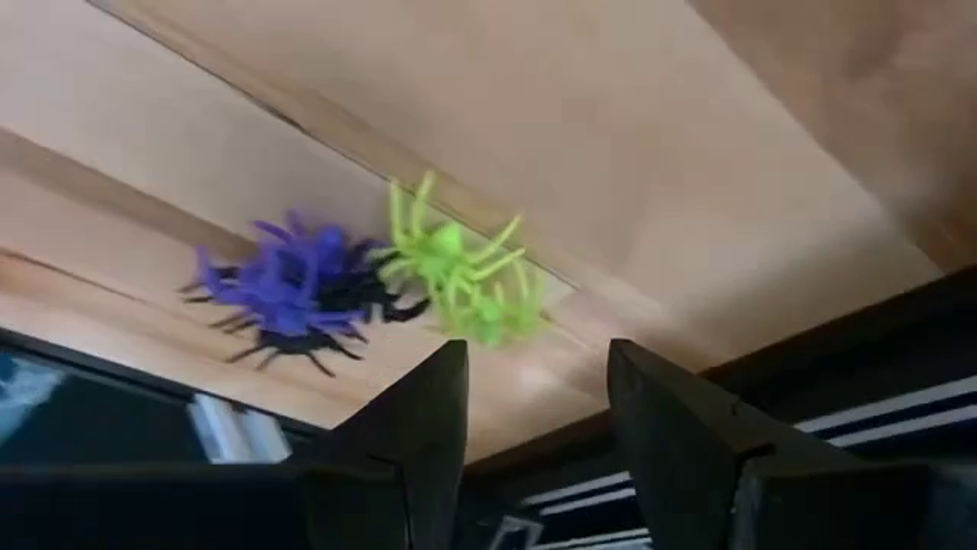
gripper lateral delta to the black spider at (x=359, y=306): Left: 4.0 cm.
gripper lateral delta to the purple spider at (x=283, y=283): Left: 5.4 cm.
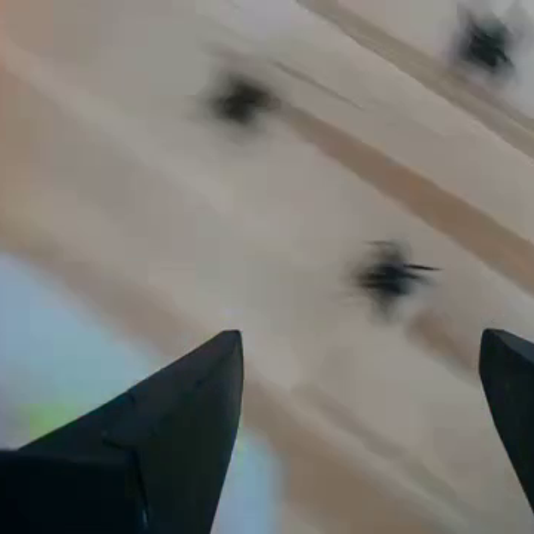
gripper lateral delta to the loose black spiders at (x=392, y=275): Right: 1.8 cm.
